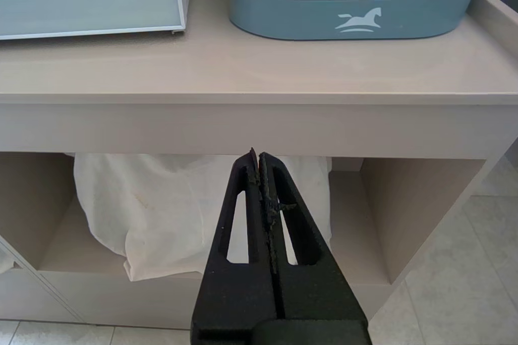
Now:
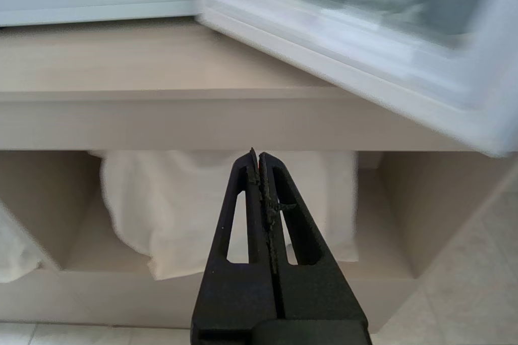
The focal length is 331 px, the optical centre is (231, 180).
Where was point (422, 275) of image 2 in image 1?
[396, 280]
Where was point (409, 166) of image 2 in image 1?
[387, 170]
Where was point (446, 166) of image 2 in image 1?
[419, 171]
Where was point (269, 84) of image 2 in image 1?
[218, 89]
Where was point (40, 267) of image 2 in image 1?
[15, 266]
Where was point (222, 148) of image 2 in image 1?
[179, 152]
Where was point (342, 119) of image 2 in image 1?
[296, 125]
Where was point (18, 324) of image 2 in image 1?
[1, 321]
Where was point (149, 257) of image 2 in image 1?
[124, 258]
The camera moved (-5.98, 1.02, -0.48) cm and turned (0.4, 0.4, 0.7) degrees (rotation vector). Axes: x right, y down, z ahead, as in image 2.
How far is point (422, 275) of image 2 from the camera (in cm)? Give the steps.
Same point in image 1: (396, 280)
Lens distortion: small
Corrected for the turn = (396, 280) rotated by (-0.4, -0.4, -0.7) degrees = (395, 280)
Disparity in x = 395 - 422 = -27 px
Pixels from centre = 395 - 231 = 164 px
Depth = (focal length * move right - pixels from centre * move ahead) / disparity = (331 * (-5.98) - 164 * (-0.48)) / (-27) = (-1979.38 - (-78.72)) / (-27) = -1900.66 / (-27) = 70.4 cm
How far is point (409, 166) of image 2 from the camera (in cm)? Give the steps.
Same point in image 1: (387, 170)
Lens distortion: small
Corrected for the turn = (387, 170) rotated by (-0.4, -0.4, -0.7) degrees = (384, 170)
Disparity in x = 384 - 409 = -25 px
Pixels from centre = 384 - 231 = 153 px
Depth = (focal length * move right - pixels from centre * move ahead) / disparity = (331 * (-5.98) - 153 * (-0.48)) / (-25) = (-1979.38 - (-73.44)) / (-25) = -1905.94 / (-25) = 76.2 cm
